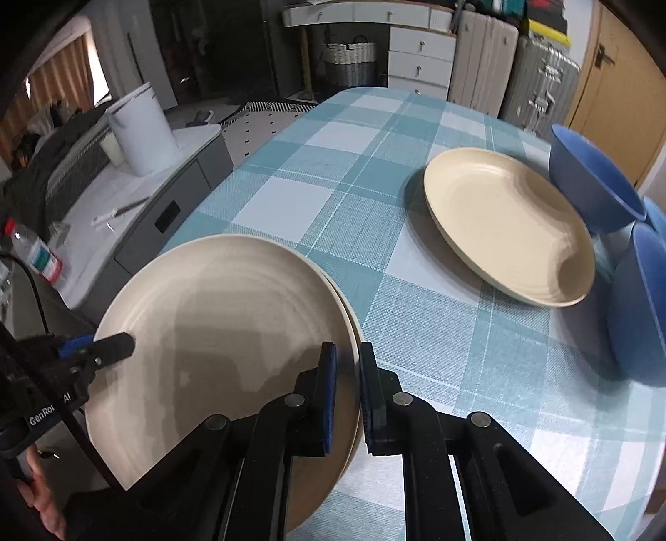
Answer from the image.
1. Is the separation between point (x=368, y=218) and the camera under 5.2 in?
no
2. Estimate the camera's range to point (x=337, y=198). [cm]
about 22.6 cm
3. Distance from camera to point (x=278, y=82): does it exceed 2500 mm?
no
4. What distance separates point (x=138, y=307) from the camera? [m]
about 0.149 m
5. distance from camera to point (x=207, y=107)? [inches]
about 58.5 in
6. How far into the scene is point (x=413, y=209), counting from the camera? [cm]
about 21.9 cm
